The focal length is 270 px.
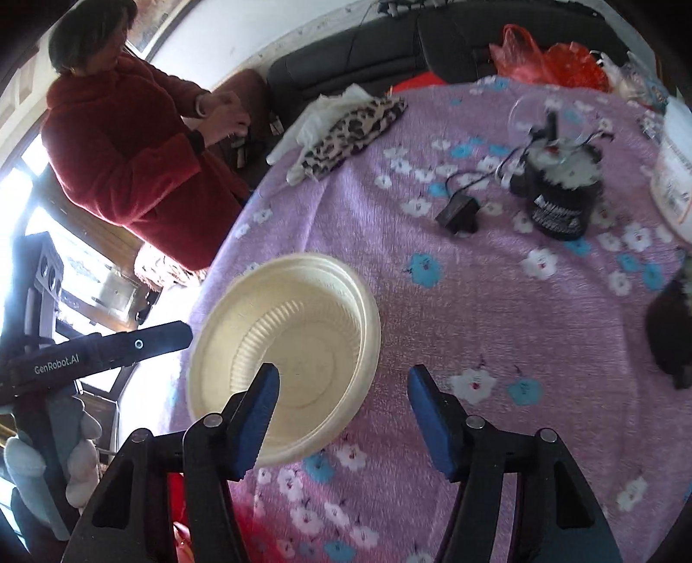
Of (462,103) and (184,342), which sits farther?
(462,103)

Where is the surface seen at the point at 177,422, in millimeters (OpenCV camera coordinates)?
(-177, 133, 224)

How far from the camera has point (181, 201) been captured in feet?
1.749

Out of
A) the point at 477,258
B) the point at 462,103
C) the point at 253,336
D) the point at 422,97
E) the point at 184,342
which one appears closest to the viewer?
the point at 184,342

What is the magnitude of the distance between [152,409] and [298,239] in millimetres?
2160

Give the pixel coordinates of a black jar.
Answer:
(562, 195)

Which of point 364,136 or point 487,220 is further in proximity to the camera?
point 364,136

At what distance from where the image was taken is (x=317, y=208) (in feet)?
0.902

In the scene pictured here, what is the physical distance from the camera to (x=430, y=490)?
118 mm

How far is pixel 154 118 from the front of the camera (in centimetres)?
39.2

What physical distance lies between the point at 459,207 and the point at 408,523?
0.707 ft

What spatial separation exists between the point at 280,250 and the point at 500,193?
21.9 cm

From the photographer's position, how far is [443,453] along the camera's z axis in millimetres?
66

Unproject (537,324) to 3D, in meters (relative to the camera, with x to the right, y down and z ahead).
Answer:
(0.121, 0.016, 0.131)

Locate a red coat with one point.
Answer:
(129, 156)

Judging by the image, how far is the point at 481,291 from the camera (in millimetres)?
158

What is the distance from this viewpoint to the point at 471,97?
0.245 meters

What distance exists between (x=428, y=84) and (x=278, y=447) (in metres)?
0.864

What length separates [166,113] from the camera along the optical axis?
15.93 inches
